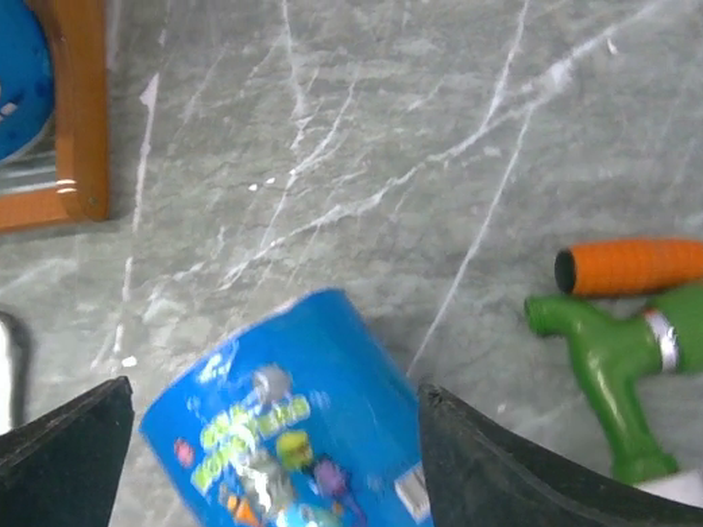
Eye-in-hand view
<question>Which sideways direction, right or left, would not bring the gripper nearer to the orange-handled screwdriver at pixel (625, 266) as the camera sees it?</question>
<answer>left</answer>
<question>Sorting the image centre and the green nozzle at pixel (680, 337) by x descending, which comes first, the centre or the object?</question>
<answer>the object</answer>
